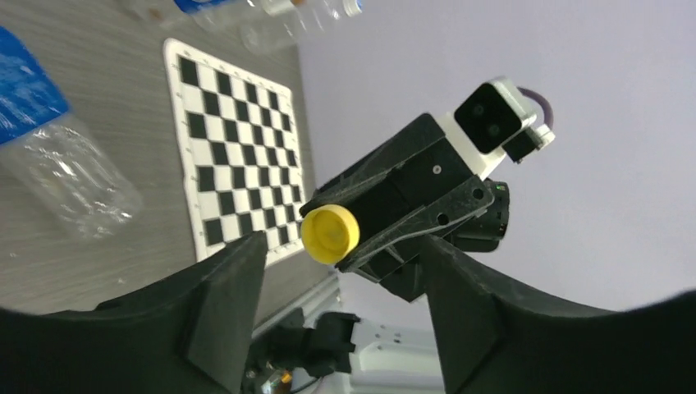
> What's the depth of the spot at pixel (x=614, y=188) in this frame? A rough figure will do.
27 inches
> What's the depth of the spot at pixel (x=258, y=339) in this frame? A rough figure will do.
21 inches
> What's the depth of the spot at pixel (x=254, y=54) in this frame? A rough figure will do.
26 inches
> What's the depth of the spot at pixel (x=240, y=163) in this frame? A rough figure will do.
22 inches
